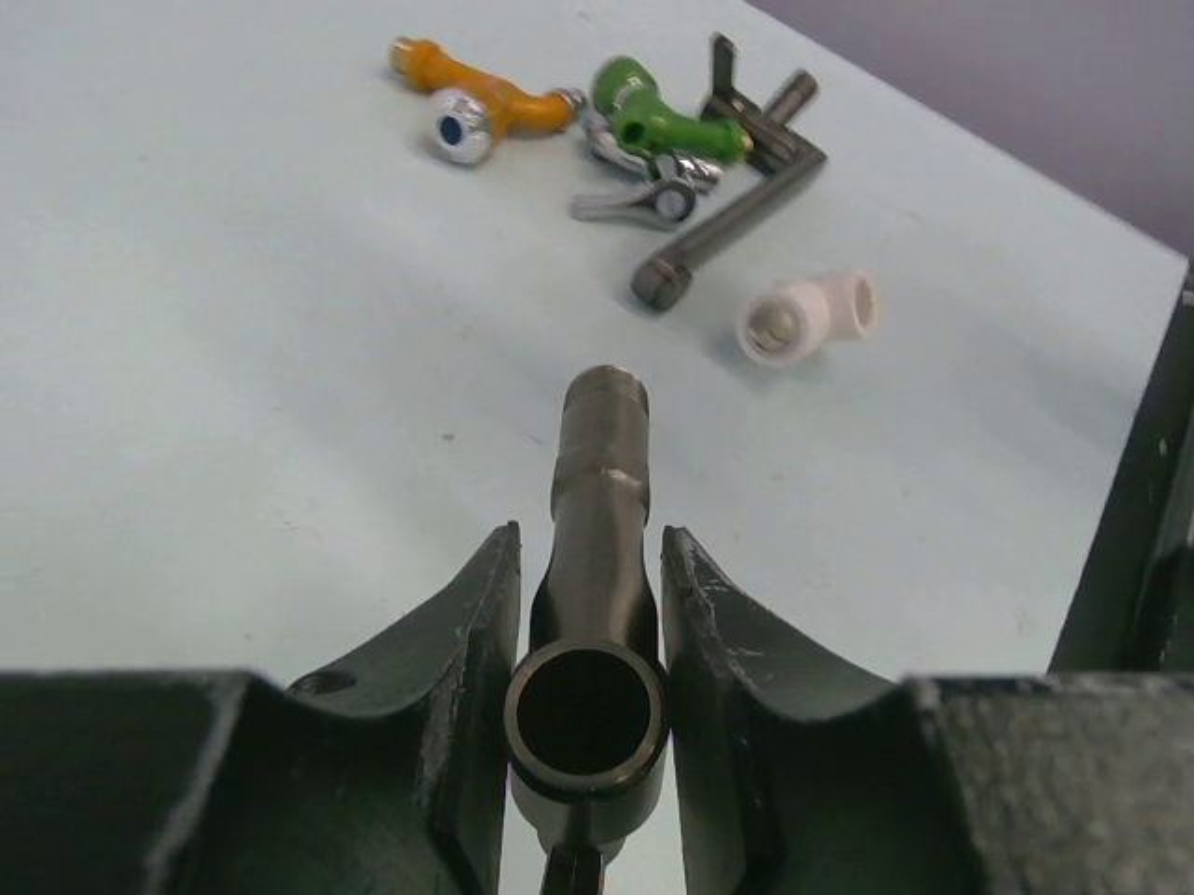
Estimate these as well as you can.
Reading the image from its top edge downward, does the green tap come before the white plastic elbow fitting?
Yes
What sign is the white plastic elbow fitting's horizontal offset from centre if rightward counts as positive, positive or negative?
Positive
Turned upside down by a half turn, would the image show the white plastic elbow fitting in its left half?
Yes
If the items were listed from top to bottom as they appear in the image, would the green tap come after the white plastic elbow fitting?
No
